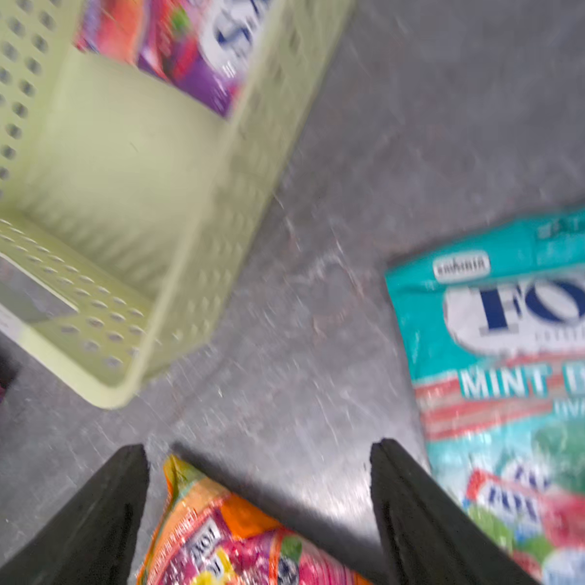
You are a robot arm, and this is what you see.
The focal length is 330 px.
Do you know how far the fingertips are from the teal mint bag at pixel (x=577, y=386)? In m, please.
0.133 meters

